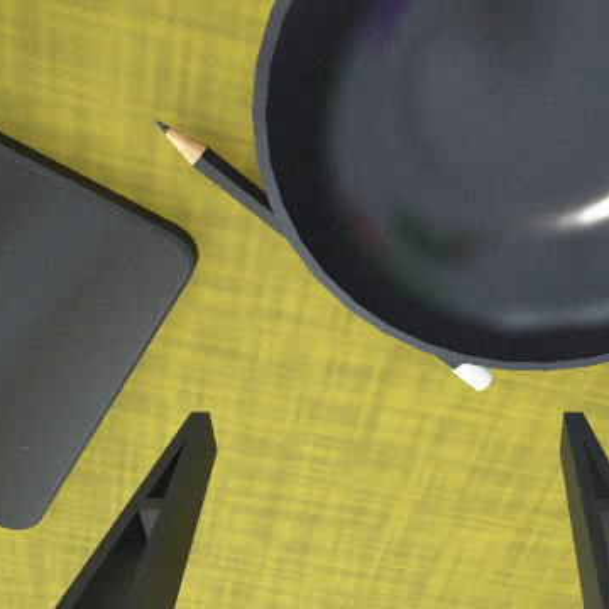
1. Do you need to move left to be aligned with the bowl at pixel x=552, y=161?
no
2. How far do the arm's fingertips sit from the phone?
154 mm
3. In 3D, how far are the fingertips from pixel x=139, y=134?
120 mm
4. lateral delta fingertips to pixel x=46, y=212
100 mm to the left
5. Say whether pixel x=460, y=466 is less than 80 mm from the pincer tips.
no
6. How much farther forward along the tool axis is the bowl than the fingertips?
89 mm
